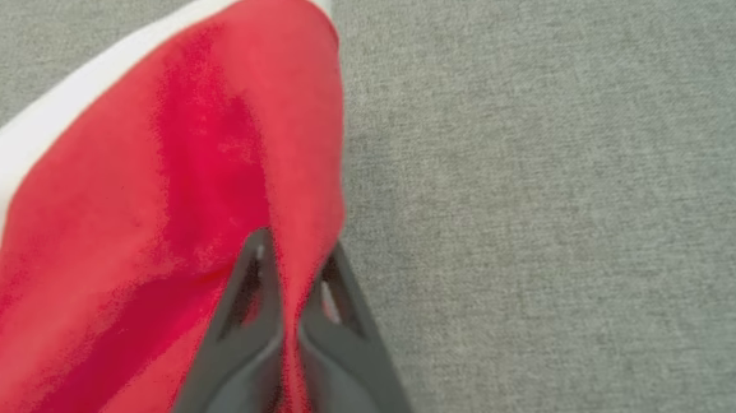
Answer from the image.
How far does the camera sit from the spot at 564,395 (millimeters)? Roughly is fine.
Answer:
142
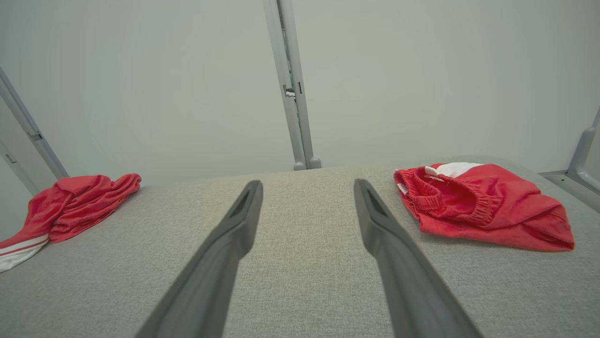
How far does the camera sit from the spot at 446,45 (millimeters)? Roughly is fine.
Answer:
622
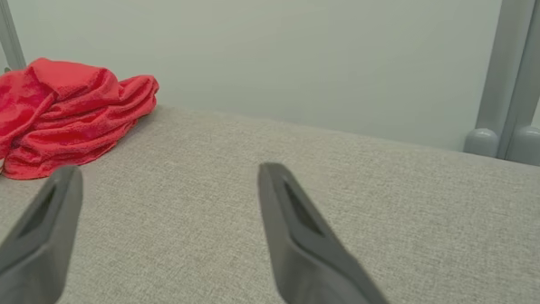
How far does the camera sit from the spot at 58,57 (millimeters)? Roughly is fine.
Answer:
911
